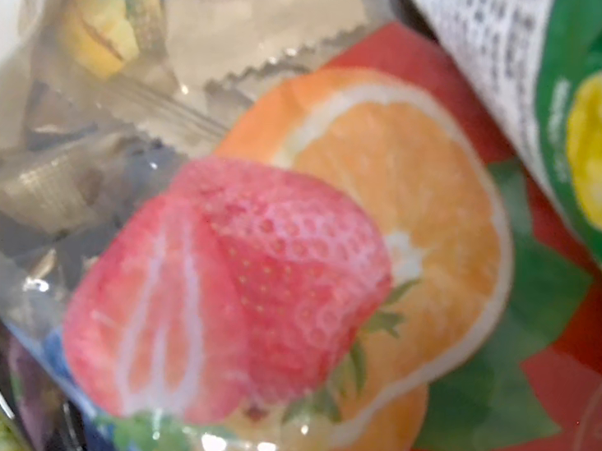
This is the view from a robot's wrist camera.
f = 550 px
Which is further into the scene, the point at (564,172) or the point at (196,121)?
point at (196,121)

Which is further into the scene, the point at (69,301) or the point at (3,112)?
point at (3,112)

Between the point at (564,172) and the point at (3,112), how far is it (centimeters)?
8.8

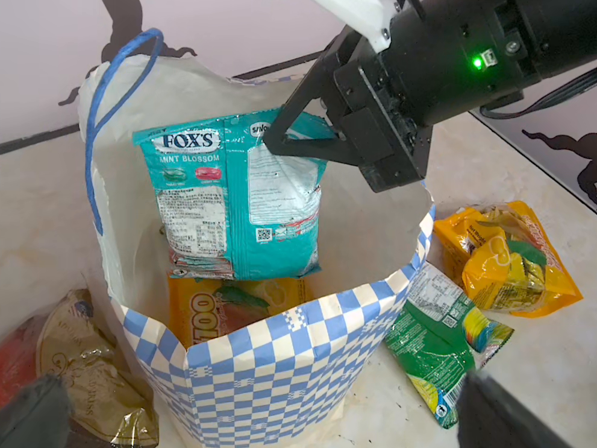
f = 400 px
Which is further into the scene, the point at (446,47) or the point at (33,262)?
point at (33,262)

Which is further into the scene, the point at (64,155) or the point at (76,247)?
point at (64,155)

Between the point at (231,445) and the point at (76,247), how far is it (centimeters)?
32.6

